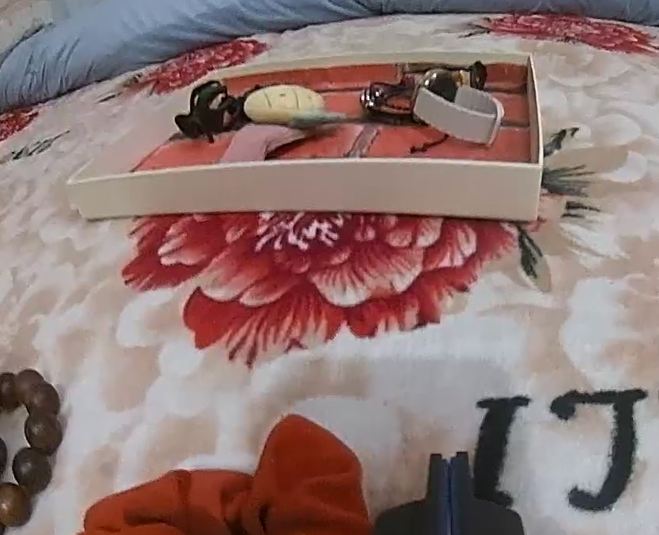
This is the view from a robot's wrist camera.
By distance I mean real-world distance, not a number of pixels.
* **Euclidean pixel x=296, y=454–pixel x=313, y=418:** 4.7 cm.
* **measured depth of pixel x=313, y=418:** 17.6 cm.
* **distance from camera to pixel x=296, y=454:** 12.9 cm.
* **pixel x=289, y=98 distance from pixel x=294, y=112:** 1.3 cm.
